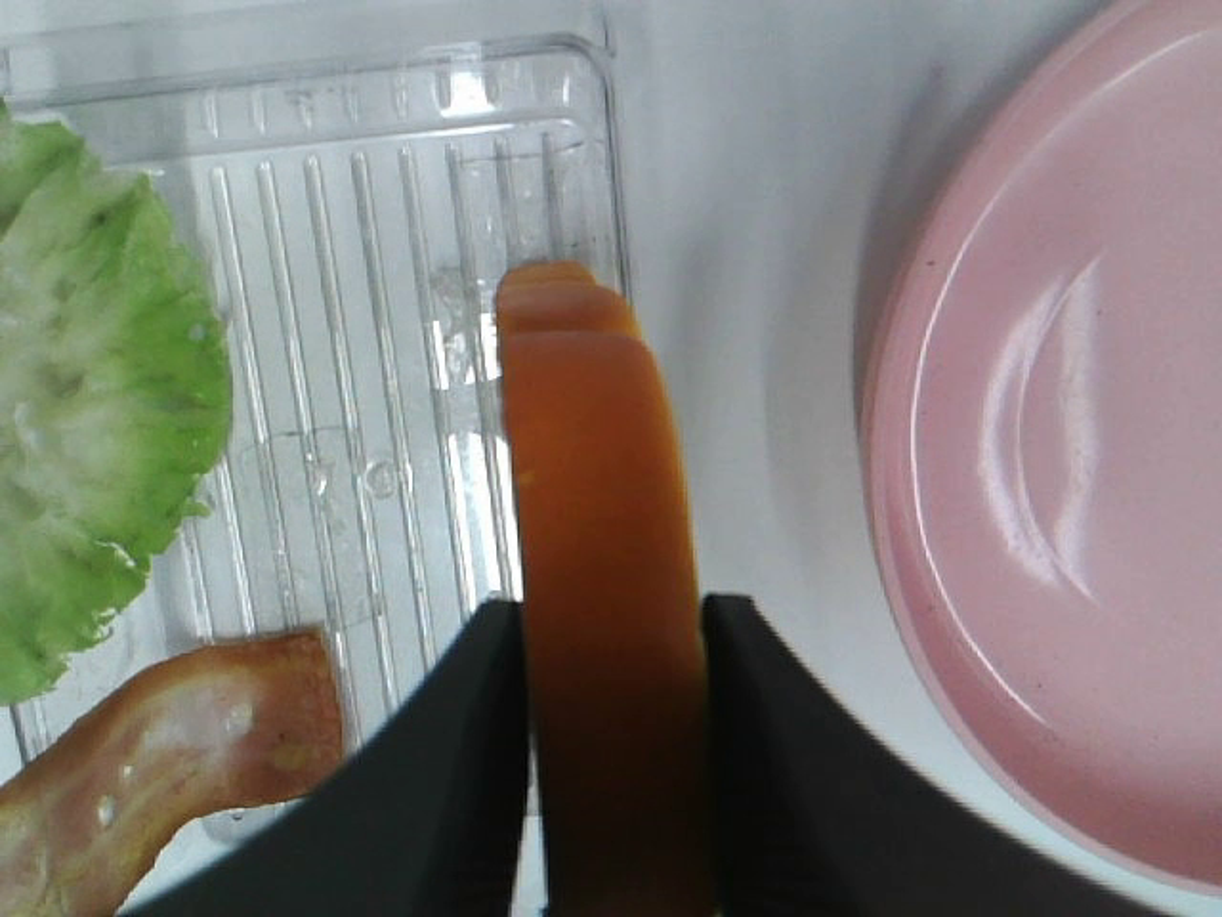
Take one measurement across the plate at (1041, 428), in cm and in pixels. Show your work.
Actual size ≈ 16.5 cm
Opposite edges: (1042, 63), (1042, 816)
Apparent size = 816 - 63 = 753 px
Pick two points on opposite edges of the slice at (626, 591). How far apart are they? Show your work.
Actual size ≈ 1.7 cm
Opposite edges: (525, 600), (696, 585)
Apparent size = √((696 - 525)² + (600 - 585)²) = 172 px
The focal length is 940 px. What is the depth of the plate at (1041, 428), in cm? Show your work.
Depth = focal length × actual size / apparent size = 940 × 16.5 / 753 = 20.6 cm
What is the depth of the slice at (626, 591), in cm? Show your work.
Depth = focal length × actual size / apparent size = 940 × 1.7 / 172 = 9.3 cm
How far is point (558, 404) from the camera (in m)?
0.097
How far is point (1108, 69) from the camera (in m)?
0.200
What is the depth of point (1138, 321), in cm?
21.7
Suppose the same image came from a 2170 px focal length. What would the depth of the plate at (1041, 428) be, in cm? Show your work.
Depth = focal length × actual size / apparent size = 2170 × 16.5 / 753 = 47.5 cm
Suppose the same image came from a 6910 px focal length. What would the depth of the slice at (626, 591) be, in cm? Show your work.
Depth = focal length × actual size / apparent size = 6910 × 1.7 / 172 = 68.3 cm
